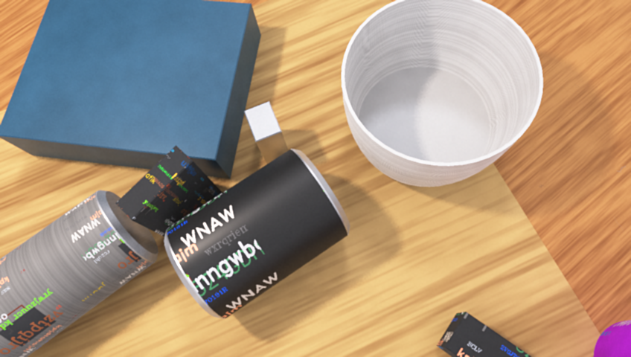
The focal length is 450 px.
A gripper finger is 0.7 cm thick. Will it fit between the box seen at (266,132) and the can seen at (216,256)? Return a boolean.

true

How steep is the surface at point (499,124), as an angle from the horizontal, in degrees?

76

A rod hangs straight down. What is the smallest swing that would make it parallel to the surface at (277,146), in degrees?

0

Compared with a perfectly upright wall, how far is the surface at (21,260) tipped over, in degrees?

74

